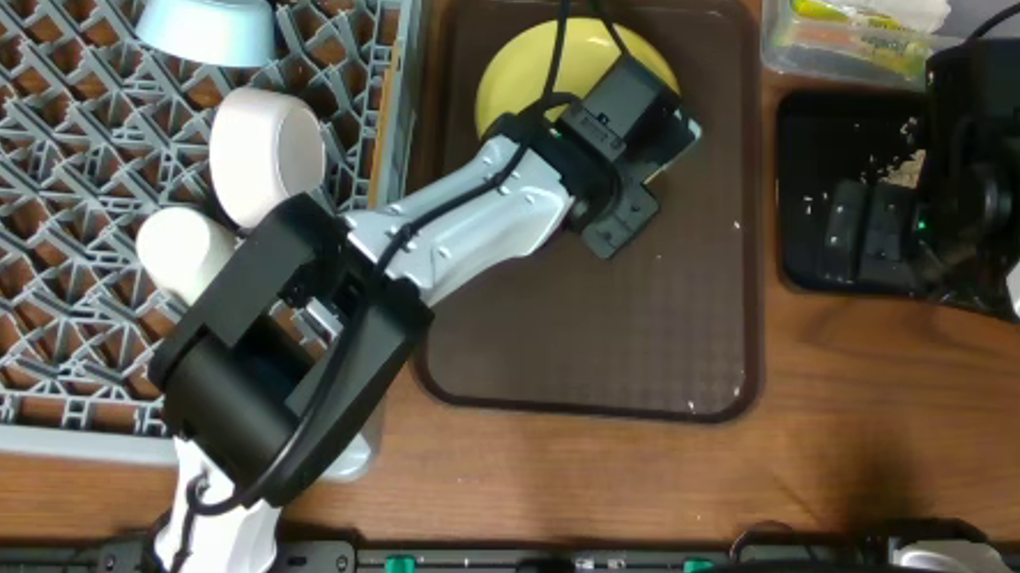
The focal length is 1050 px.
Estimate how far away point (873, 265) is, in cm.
67.3
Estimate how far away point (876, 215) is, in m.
0.681
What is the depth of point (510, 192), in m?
0.603
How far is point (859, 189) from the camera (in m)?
0.706
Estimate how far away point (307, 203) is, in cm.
50.3
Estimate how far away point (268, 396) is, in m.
0.489
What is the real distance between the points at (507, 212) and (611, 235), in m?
0.255
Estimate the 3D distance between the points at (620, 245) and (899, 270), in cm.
22.0
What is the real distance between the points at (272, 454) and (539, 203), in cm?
21.6
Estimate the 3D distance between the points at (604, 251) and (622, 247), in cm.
1.5
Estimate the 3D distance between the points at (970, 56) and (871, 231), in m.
0.141
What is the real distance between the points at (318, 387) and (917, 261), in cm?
39.1
